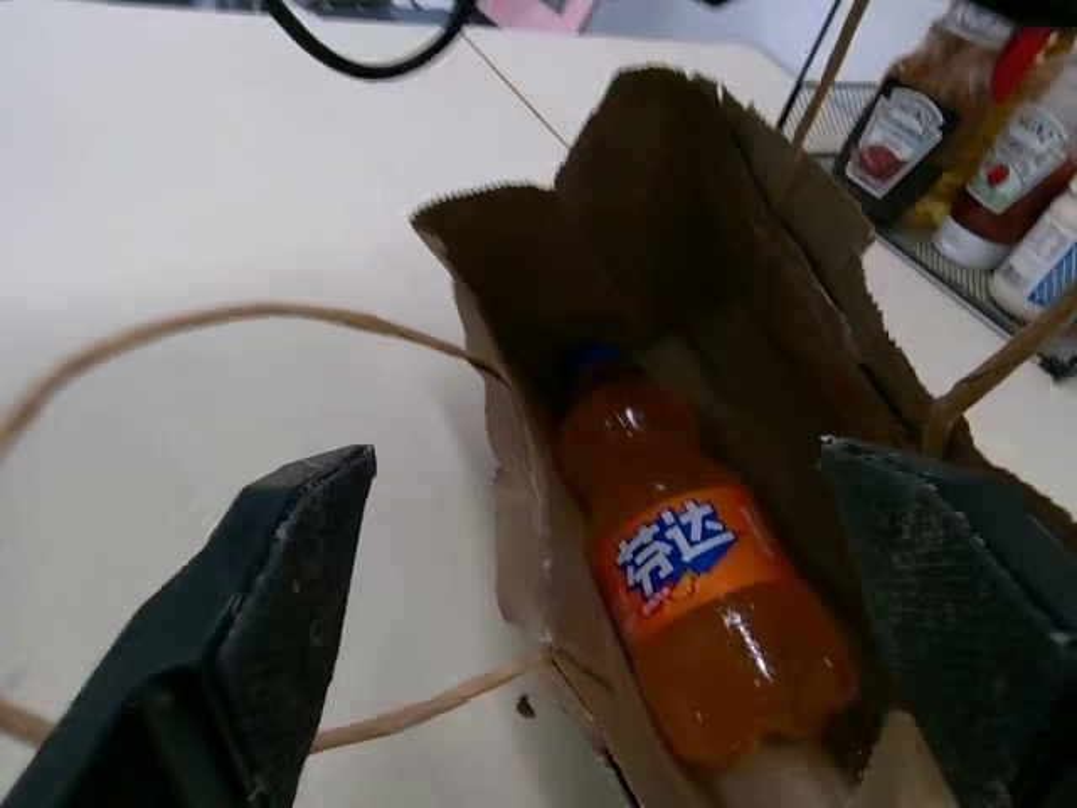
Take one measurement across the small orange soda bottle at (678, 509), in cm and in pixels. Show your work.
Actual span ≈ 12.5 cm
Endpoints: (624, 376), (771, 736)
Span in pixels = √((771 − 624)² + (736 − 376)²) = 389 px
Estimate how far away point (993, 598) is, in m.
0.066
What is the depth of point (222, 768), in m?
0.061
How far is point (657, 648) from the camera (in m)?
0.189
